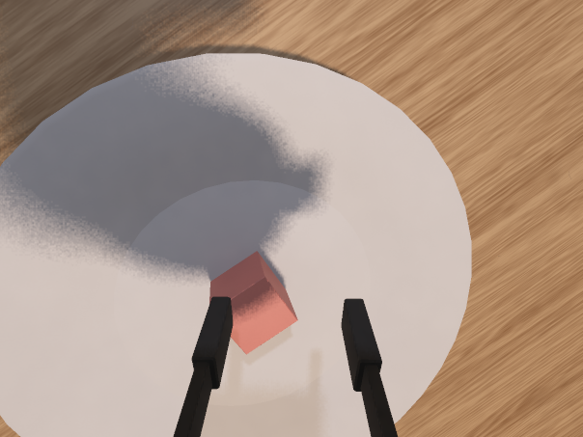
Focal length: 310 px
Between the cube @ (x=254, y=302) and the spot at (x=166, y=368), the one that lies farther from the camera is the spot at (x=166, y=368).
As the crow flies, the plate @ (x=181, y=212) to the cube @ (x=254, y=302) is 58 millimeters.
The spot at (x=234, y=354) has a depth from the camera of 184 millimeters.
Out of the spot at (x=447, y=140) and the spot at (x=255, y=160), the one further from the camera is the spot at (x=447, y=140).
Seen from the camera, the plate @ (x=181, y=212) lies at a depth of 153 millimeters.
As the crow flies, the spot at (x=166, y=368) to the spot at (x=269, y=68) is 170 millimeters.
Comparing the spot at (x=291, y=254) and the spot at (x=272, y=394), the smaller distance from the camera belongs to the spot at (x=291, y=254).
